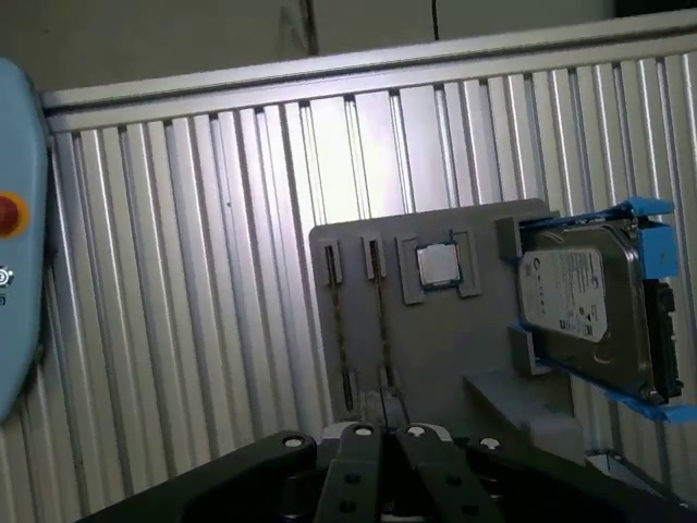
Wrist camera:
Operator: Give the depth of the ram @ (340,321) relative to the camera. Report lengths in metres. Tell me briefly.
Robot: The ram @ (340,321) sits 0.365 m from the camera.
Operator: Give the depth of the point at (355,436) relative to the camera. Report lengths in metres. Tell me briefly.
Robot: The point at (355,436) sits 0.108 m from the camera.
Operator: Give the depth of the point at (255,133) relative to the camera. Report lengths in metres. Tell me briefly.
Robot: The point at (255,133) sits 0.370 m from the camera.
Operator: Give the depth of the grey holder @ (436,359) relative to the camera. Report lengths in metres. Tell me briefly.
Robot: The grey holder @ (436,359) sits 0.369 m from the camera.
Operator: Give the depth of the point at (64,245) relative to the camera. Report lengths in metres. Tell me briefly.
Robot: The point at (64,245) sits 0.368 m from the camera.
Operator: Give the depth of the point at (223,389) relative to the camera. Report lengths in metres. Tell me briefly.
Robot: The point at (223,389) sits 0.373 m from the camera.
